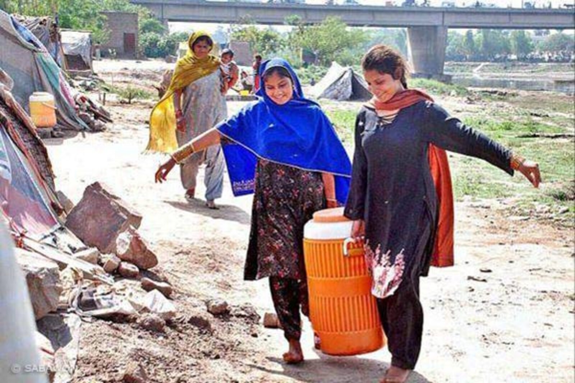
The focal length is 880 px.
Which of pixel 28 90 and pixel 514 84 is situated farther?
pixel 514 84

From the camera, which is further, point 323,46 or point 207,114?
point 323,46

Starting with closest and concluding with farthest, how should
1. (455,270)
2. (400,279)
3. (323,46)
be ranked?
(400,279) → (455,270) → (323,46)

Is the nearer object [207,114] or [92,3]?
[207,114]

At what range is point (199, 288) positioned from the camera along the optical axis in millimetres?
5770

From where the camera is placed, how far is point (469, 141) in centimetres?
380

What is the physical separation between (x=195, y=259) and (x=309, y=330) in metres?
1.48

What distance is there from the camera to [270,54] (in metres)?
59.2

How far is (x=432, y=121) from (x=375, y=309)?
3.15 feet

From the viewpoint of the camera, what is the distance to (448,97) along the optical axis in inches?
1571

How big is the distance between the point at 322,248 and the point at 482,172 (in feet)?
29.8

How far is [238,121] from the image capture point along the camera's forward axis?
457 cm

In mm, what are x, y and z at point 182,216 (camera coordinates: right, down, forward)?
(-929, 223, 7766)

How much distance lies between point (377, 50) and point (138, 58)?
44095mm

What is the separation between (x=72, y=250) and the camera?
5145mm

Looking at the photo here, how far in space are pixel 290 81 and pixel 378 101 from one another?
0.57 meters

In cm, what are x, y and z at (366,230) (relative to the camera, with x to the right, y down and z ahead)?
(36, 18, 404)

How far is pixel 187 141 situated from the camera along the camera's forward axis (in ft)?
27.2

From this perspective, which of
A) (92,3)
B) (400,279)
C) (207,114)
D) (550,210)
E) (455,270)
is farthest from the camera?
(92,3)

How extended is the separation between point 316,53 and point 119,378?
201 ft

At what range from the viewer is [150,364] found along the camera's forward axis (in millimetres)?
4012

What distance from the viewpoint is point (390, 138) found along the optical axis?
12.7ft

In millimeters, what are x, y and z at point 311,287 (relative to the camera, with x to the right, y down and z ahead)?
(116, 465, 4238)
